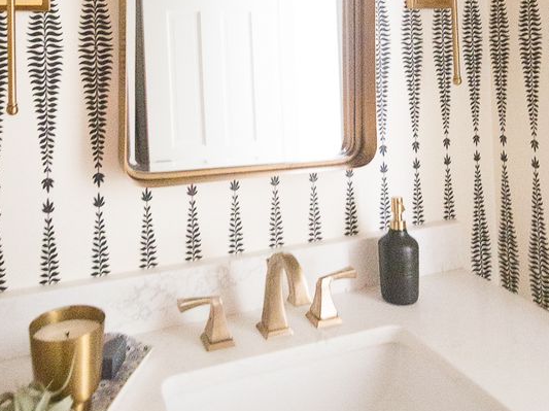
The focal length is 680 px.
What would a ruler say the black soap dispenser is, lengthwise (centimeters)? -> 17.4 centimetres
What's the distance from my viewpoint to the gold candle holder (centimeters)? -> 82.9 centimetres
Looking at the black soap dispenser, how wide is it (centimeters)? -> 6.7 centimetres
I want to know how far the black soap dispenser is from the camera. (in centimeters) -> 111.5 centimetres
Please give distance of the black soap dispenser at [399, 260] from the gold candle holder at [69, 352]. (in centimeters) -> 54.5 centimetres
